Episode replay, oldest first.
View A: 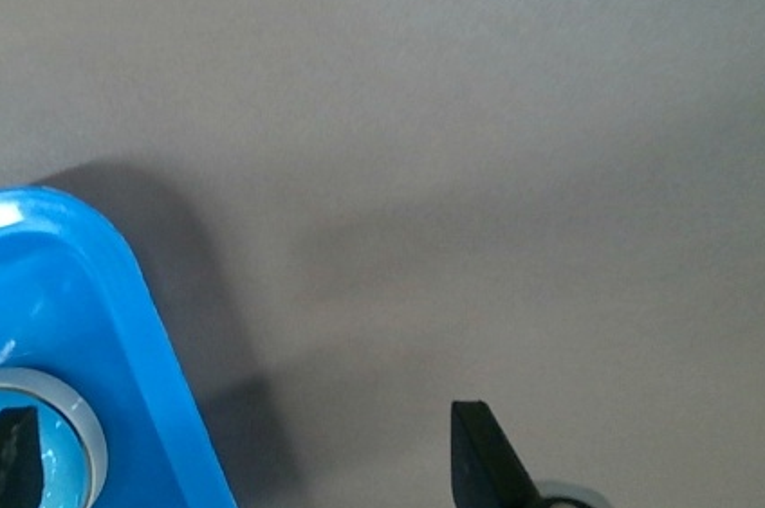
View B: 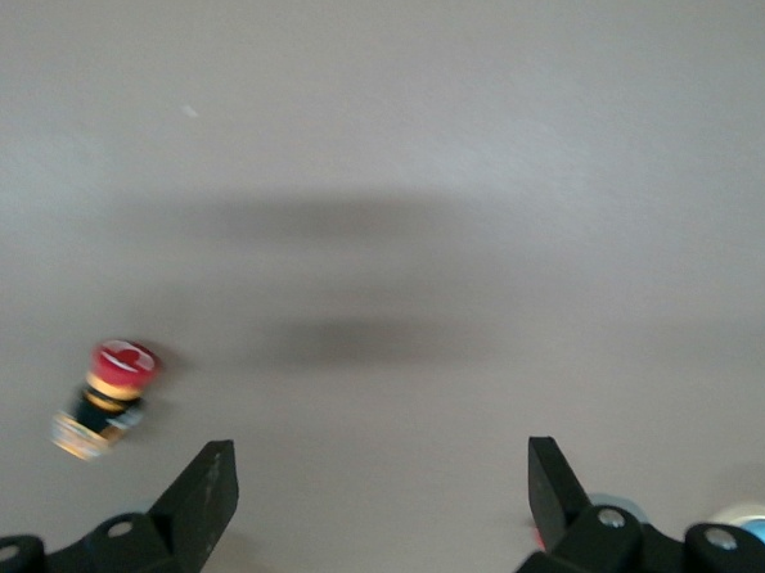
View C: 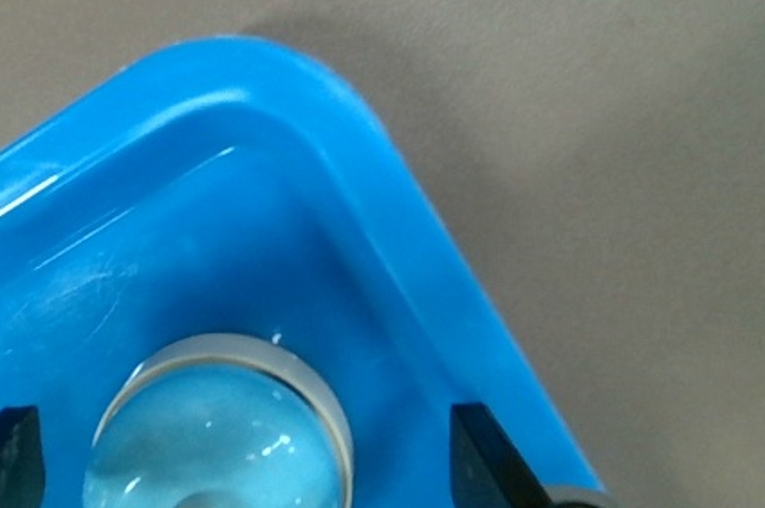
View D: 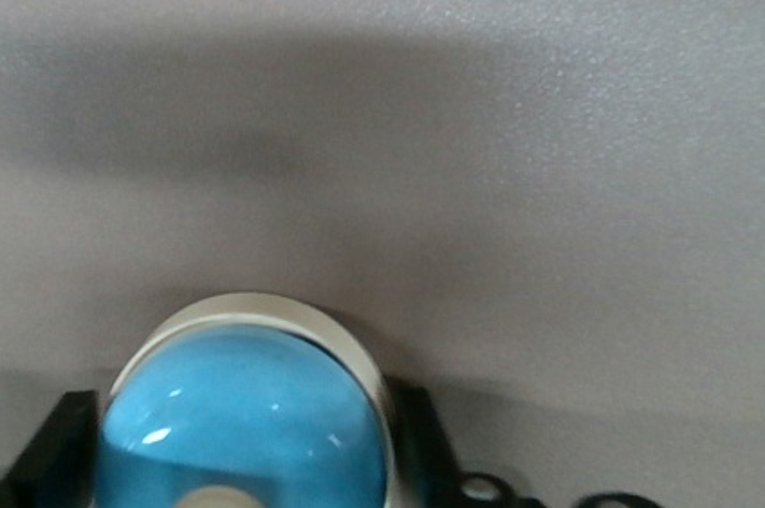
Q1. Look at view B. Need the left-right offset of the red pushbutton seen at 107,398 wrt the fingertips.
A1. left by 19.4 centimeters

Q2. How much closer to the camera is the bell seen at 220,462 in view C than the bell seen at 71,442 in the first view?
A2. 8.4 centimeters

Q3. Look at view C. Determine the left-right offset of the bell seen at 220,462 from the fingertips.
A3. left by 0.4 centimeters

